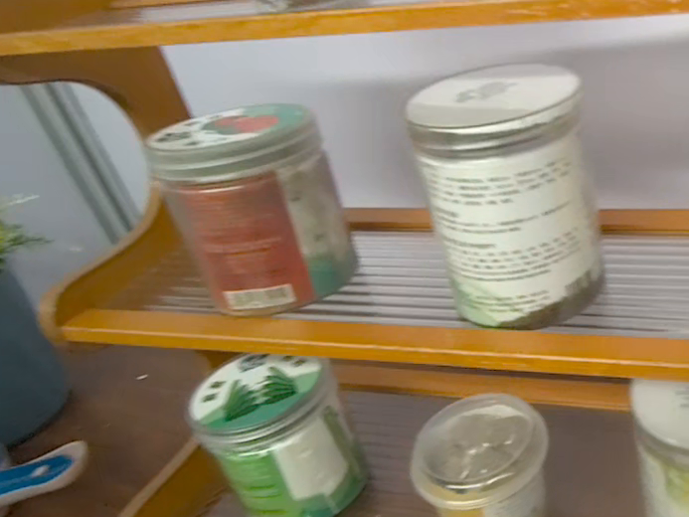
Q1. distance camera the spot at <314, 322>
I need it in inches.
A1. ~15.6in

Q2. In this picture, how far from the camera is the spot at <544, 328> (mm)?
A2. ~330mm

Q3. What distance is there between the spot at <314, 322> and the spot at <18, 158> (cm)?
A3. ~58.6cm

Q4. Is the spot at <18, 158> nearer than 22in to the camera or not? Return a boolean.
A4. False

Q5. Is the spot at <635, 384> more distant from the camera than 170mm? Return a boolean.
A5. True

